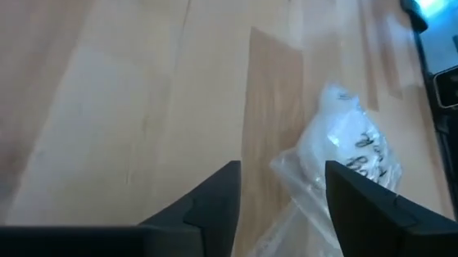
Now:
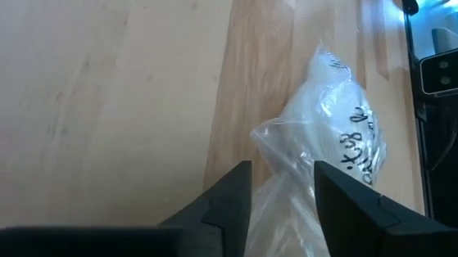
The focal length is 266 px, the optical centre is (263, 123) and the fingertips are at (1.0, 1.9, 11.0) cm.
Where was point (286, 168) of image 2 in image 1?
[302, 191]
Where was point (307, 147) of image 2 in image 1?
[318, 172]
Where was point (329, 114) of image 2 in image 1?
[336, 142]
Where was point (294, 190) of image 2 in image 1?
[311, 210]
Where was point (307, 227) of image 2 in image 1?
[326, 242]
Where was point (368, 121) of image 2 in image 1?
[373, 145]
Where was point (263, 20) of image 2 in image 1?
[275, 67]
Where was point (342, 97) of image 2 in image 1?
[349, 126]
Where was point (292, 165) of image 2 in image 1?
[306, 189]
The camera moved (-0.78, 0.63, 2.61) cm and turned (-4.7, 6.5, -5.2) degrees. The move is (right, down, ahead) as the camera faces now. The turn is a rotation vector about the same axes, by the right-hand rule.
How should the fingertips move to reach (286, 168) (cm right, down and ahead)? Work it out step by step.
Same point in image 1: (302, 191)
Lens distortion: small
With the camera's turn undone = (302, 191) rotated by (4.7, -6.5, 5.2) degrees = (266, 169)
Parallax in x = 266 - 286 = -20 px
Pixels from centre = 266 - 263 = 3 px
Depth = (focal length * move right - pixels from centre * move ahead) / parallax = (266 * (-0.78) - 3 * 2.61) / (-20) = (-207.48 - 7.83) / (-20) = -215.31 / (-20) = 10.8 cm
Right of the camera = (x - centre x) * depth / focal length = (286 - 263) * 10.8 / 266 = 0.9 cm
Down from the camera = (y - centre y) * depth / focal length = (168 - 123) * 10.8 / 266 = 1.8 cm
Offset = (right, down, depth) - fingertips = (0.9, 1.8, 10.8) - (1.0, 1.9, 11.0) = (-0.1, -0.1, -0.2) cm
If I closed now, would that point be between the fingertips? yes
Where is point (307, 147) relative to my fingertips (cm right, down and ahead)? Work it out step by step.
Same point in image 1: (318, 172)
Lens distortion: small
With the camera's turn undone = (318, 172) rotated by (4.7, -6.5, 5.2) degrees = (283, 152)
Parallax in x = 283 - 307 = -24 px
Pixels from centre = 283 - 263 = 20 px
Depth = (focal length * move right - pixels from centre * move ahead) / parallax = (266 * (-0.78) - 20 * 2.61) / (-24) = (-207.48 - 52.2) / (-24) = -259.68 / (-24) = 10.8 cm
Right of the camera = (x - centre x) * depth / focal length = (307 - 263) * 10.8 / 266 = 1.8 cm
Down from the camera = (y - centre y) * depth / focal length = (147 - 123) * 10.8 / 266 = 1.0 cm
Offset = (right, down, depth) - fingertips = (1.8, 1.0, 10.8) - (1.0, 1.9, 11.0) = (0.8, -0.9, -0.2) cm
If I closed now, would that point be between the fingertips? yes
